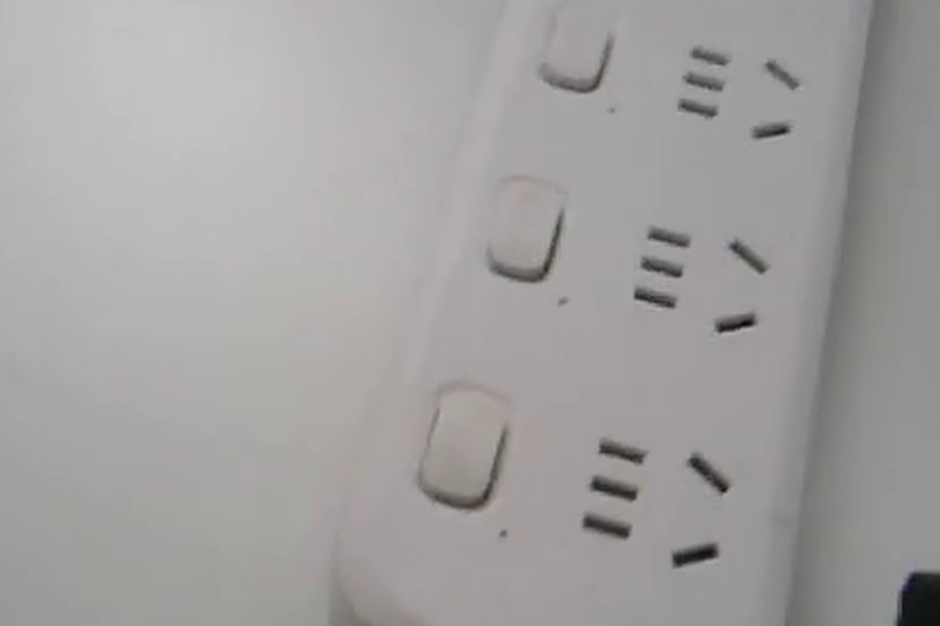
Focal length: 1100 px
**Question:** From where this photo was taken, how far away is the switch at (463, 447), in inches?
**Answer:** Roughly 6.6 in

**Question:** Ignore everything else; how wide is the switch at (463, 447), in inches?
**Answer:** Roughly 0.4 in

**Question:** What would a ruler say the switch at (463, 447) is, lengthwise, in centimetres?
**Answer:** Roughly 1.9 cm

